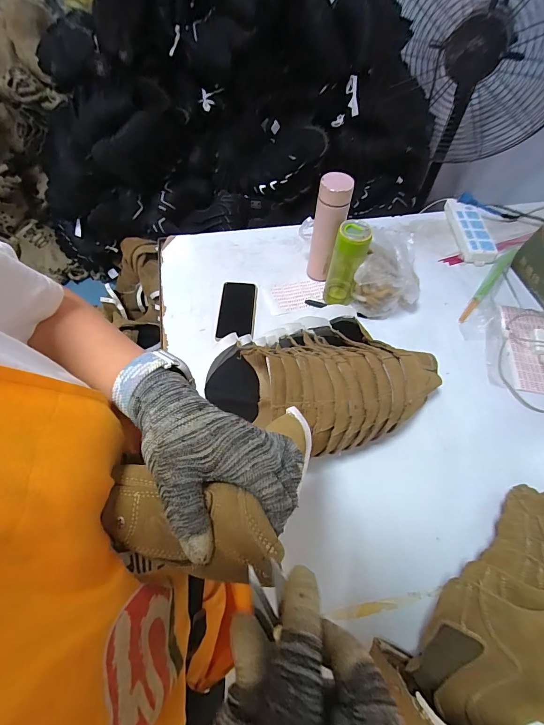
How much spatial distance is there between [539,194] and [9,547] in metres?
1.717

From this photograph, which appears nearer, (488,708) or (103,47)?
(488,708)

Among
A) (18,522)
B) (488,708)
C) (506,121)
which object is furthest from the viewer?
(506,121)

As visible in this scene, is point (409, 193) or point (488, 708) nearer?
point (488, 708)

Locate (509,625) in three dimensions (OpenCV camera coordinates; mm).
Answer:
(266, 295, 378)

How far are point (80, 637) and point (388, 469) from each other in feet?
1.688

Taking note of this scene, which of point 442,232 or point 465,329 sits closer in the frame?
point 465,329

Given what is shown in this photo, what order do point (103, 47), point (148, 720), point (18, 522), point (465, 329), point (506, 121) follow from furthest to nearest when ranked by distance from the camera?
point (103, 47) > point (506, 121) > point (465, 329) > point (148, 720) > point (18, 522)

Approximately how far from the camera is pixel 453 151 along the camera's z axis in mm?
1209

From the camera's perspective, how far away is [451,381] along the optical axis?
692 millimetres

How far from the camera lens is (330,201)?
654mm

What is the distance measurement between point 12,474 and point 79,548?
57mm

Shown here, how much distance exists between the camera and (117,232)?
5.322 feet

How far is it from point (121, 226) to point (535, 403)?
5.648 feet

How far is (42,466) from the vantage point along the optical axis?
0.184m

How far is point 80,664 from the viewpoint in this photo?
16.5 centimetres

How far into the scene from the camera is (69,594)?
0.569 ft

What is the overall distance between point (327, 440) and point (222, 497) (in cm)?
30.6

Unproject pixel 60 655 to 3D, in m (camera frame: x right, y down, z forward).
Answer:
(-0.099, 0.137, 0.158)

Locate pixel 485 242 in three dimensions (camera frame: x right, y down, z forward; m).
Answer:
(0.563, -0.317, 0.894)

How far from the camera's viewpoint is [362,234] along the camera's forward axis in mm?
634

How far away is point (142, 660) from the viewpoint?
207mm

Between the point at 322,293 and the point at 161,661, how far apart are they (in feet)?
2.353
